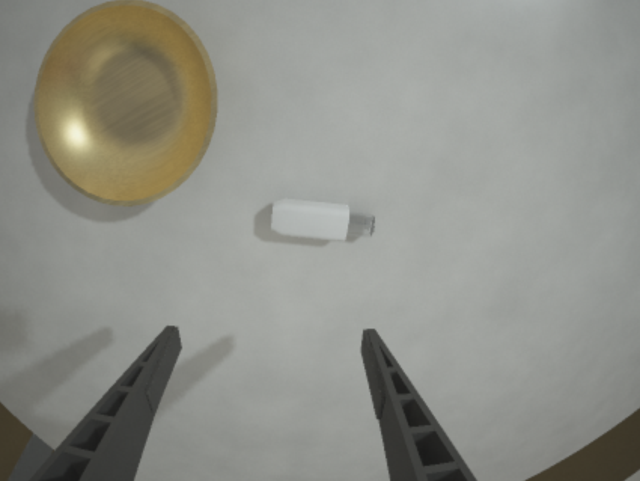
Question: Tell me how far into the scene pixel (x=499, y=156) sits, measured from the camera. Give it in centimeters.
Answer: 19.6 cm.

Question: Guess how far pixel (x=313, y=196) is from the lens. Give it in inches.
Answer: 7.9 in.

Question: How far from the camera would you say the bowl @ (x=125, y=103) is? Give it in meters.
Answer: 0.167 m.

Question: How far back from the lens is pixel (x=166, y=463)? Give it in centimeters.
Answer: 31.2 cm.

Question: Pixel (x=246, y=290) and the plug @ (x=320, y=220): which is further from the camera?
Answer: Pixel (x=246, y=290).

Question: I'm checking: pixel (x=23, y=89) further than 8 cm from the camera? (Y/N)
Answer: Y.

